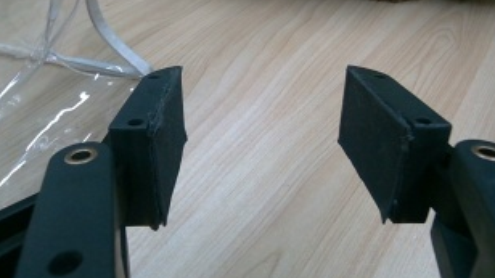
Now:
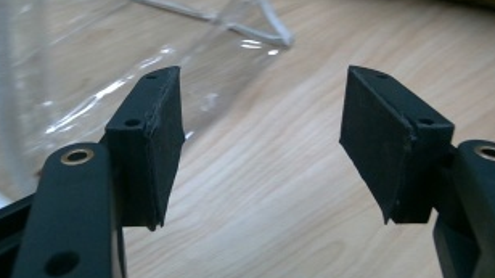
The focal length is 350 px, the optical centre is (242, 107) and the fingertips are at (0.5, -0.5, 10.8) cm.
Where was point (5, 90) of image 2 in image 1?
out of view
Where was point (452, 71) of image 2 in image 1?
[329, 76]
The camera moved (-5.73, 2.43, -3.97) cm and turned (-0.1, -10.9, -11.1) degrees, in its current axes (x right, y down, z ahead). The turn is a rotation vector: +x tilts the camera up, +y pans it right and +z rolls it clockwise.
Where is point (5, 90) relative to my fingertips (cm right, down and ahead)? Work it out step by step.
In image 1: out of view, so can't triangulate
Estimated depth ≈ 13.4 cm
Right of the camera = (x − centre x) × depth / focal length = (5 − 242) × 13.4 / 350 = -9.1 cm
Down from the camera = (y − centre y) × depth / focal length = (90 − 107) × 13.4 / 350 = -0.7 cm
Offset = (right, down, depth) − fingertips = (-9.1, -0.7, 13.4) − (0.5, -0.5, 10.8) = (-9.6, -0.2, 2.6) cm
Would closing now pinch that exact spot? no
